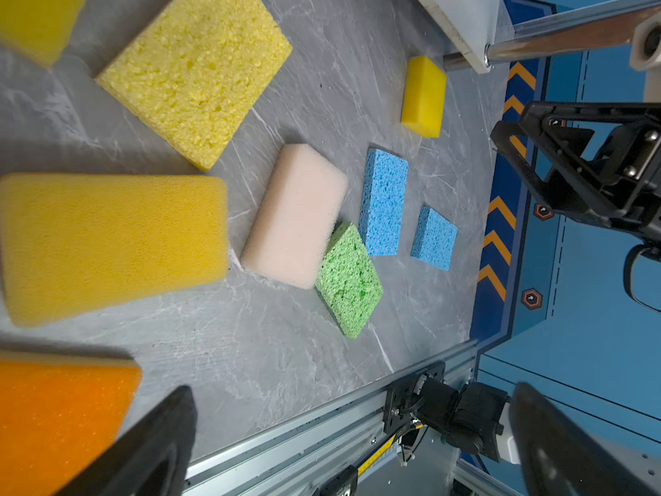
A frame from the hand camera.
(1) Tell me how wide the yellow smooth sponge at (102, 239) is.
(A) 29.1 cm
(B) 6.8 cm
(C) 18.0 cm
(D) 11.1 cm
Solution: B
(2) Could you tell me how far apart the smooth pale sponge at (306, 189) and the yellow smooth sponge at (102, 239) really are?
(A) 15.0 cm
(B) 6.5 cm
(C) 22.8 cm
(D) 9.9 cm
Solution: A
(3) Distance from the blue sponge at (386, 167) to the green sponge at (348, 285)?
(A) 14.3 cm
(B) 9.9 cm
Solution: A
